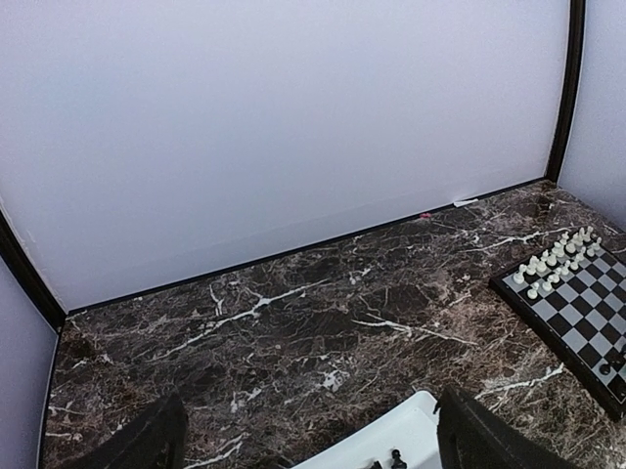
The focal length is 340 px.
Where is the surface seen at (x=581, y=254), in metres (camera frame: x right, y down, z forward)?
(0.469, 0.032, 0.435)

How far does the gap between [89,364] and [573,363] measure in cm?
66.2

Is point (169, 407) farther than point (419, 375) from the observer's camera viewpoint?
No

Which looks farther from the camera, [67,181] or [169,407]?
[67,181]

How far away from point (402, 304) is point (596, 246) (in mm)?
396

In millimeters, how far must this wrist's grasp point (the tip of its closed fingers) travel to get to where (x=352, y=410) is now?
281

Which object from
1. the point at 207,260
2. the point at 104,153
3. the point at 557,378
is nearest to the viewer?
the point at 557,378

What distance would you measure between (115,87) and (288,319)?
394 mm

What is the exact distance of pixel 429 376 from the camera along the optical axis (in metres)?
0.353

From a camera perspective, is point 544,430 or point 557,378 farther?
point 557,378

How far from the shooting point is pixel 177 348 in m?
0.422

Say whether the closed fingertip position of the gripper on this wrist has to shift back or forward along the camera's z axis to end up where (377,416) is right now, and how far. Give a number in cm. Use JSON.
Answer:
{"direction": "forward", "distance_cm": 23.0}

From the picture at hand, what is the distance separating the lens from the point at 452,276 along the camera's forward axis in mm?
480

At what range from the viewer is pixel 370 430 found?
290 millimetres

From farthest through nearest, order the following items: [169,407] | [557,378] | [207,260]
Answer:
[207,260], [557,378], [169,407]

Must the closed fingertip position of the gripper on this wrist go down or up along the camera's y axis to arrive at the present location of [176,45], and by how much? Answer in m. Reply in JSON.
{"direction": "up", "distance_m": 0.301}

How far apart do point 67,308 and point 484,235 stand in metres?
0.783

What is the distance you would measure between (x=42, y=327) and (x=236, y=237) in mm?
403

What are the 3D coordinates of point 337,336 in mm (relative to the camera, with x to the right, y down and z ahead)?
(42, 130, 418)

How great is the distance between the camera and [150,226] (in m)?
0.492

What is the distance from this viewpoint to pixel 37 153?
36.8cm

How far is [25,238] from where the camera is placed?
0.422 meters

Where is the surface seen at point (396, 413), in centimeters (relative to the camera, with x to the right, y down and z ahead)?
(9.3, 18.1, 30.0)

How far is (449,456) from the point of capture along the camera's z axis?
0.079 m

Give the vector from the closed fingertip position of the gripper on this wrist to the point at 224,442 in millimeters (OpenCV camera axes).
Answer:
(-90, 172, 220)

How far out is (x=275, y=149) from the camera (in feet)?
1.616

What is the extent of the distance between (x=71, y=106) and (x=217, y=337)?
37.9 centimetres
